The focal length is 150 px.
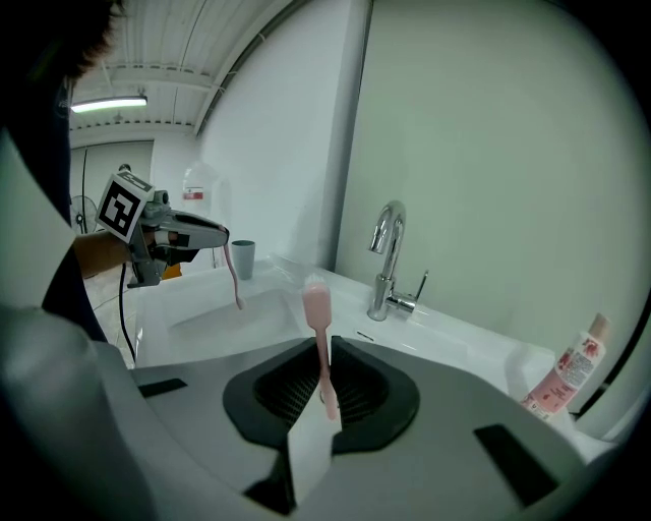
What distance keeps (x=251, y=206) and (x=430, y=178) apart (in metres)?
0.823

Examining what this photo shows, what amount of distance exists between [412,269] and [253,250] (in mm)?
517

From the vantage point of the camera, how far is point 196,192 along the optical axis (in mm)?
958

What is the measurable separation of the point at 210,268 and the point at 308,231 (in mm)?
1208

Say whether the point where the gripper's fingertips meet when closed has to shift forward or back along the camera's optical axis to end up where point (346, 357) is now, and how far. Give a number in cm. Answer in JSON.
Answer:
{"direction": "back", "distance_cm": 2.8}

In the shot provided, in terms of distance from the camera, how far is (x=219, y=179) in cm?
109.1

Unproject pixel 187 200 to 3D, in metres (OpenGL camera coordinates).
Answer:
(-1.109, 0.485, -0.943)

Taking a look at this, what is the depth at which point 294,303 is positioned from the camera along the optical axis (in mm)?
413

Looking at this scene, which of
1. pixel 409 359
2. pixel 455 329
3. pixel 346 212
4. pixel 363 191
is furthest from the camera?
pixel 346 212

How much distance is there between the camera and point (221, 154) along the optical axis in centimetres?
109.8

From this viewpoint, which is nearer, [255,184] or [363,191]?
[363,191]

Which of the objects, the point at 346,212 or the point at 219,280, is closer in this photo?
the point at 219,280

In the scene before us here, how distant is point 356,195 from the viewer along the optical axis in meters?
0.541

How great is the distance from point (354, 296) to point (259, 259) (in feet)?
1.331

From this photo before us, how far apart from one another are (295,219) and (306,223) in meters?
0.063

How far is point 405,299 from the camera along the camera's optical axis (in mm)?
299

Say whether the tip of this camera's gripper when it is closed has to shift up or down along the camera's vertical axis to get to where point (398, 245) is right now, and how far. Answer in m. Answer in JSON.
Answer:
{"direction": "up", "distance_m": 0.083}

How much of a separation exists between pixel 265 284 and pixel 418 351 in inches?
17.75

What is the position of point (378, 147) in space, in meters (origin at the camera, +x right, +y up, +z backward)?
(0.185, 0.398, -0.448)

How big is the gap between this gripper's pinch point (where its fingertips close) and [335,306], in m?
0.288

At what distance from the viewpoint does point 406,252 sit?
46.1 cm

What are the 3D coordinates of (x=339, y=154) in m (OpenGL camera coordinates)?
(0.044, 0.352, -0.445)

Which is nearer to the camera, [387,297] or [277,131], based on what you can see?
[387,297]

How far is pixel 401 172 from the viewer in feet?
1.393

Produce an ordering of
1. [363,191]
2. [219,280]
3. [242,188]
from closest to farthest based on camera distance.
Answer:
1. [219,280]
2. [363,191]
3. [242,188]

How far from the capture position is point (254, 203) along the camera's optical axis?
2.445ft

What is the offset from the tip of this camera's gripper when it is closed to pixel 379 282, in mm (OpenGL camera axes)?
(125, 7, -216)
